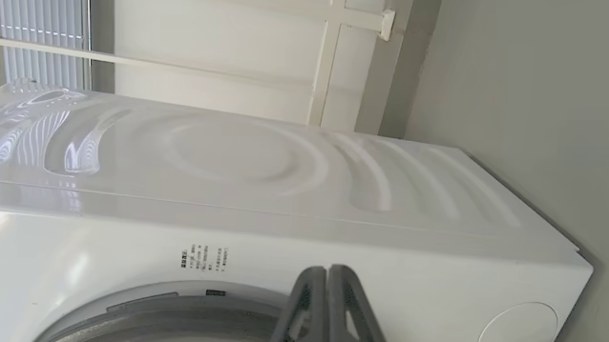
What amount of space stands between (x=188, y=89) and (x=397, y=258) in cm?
92.1

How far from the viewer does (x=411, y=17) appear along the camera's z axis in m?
1.154

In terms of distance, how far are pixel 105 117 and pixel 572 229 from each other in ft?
2.081

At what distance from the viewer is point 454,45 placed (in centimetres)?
108.2

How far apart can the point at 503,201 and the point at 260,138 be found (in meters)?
0.351

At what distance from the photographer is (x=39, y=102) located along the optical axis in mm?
622

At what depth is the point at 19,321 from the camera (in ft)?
1.549

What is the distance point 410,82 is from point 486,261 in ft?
2.577

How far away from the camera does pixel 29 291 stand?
18.26 inches

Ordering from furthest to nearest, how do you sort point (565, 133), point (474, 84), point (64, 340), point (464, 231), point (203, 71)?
point (203, 71) > point (474, 84) > point (565, 133) > point (464, 231) > point (64, 340)

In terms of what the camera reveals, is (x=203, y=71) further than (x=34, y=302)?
Yes

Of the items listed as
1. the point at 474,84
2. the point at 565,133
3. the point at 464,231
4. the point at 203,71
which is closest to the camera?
the point at 464,231

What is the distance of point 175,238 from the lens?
1.500 feet

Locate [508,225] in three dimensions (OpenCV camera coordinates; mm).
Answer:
(261, 70, 589)

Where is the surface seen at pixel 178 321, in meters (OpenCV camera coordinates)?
(-0.118, 0.144, 0.439)

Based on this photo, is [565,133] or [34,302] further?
[565,133]

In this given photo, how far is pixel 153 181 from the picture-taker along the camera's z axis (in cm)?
50.6

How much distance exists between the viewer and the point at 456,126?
101.3 cm

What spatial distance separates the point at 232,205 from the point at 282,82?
0.852m

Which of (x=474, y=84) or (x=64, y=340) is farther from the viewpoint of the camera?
(x=474, y=84)

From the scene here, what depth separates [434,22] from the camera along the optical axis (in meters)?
1.169

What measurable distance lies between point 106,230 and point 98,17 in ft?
3.029

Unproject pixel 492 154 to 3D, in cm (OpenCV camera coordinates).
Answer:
(34.2, -2.8, 84.9)
